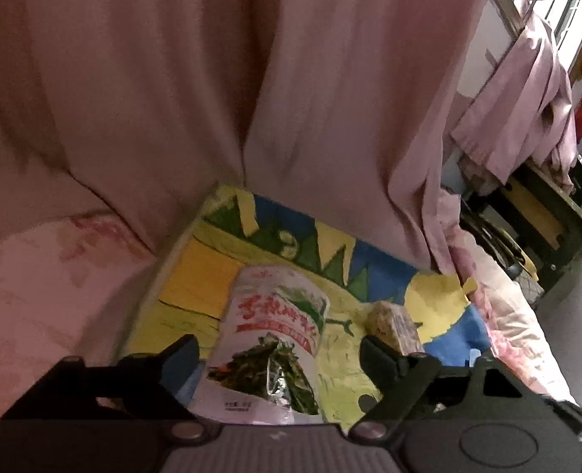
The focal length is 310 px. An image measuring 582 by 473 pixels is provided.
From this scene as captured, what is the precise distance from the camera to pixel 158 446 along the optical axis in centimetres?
4.8

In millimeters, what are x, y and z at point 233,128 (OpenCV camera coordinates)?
(-68, -129, 352)

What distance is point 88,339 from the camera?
155 millimetres

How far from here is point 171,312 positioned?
21.4 centimetres

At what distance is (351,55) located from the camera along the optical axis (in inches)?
13.98

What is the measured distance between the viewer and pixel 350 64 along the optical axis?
1.188 feet

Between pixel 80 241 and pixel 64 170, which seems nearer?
pixel 80 241

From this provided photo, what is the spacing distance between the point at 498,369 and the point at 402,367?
36mm

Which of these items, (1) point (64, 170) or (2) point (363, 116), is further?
(2) point (363, 116)

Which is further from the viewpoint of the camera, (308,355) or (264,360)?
(308,355)

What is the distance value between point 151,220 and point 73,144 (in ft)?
0.367

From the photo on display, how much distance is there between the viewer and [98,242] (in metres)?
0.219

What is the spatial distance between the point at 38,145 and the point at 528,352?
2.197 ft

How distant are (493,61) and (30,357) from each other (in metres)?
0.876

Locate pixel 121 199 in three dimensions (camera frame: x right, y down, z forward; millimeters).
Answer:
(-160, -38, 265)

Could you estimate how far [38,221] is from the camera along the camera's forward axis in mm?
194

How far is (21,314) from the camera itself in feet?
0.454

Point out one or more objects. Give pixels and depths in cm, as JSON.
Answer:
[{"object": "bar", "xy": [393, 326], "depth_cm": 26.2}, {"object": "colourful cartoon-printed tray", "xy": [193, 275], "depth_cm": 25.5}, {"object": "white vegetable snack pouch", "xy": [273, 347], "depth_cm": 19.8}, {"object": "pink curtain", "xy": [235, 77], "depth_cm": 31.4}]
